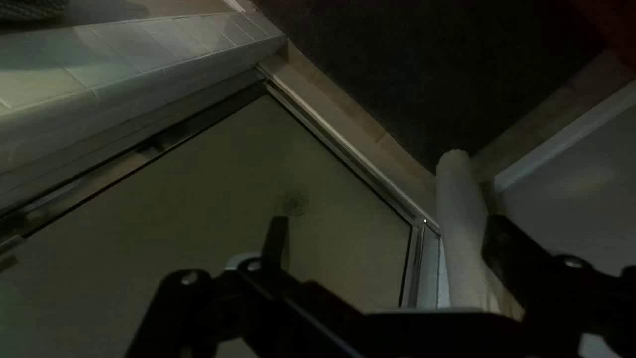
From the look of it, the curtain located at (460, 248) is 648mm from the camera.
Of the pair the point at (380, 151) and the point at (227, 245), the one farther out is the point at (380, 151).
Between the point at (227, 245) and the curtain located at (460, 248), the distance is 414mm.
From where the picture was taken, the point at (44, 94) is about 451mm away.
The distance from the camera to the point at (128, 61) is 588mm.
Between the point at (263, 24) and the point at (597, 248), the one that comes first in depth is the point at (597, 248).
Relative to the camera, the point at (344, 177) sits at a depth of 1037mm.
Between the point at (344, 177) and the point at (44, 94), the distance is 721mm.
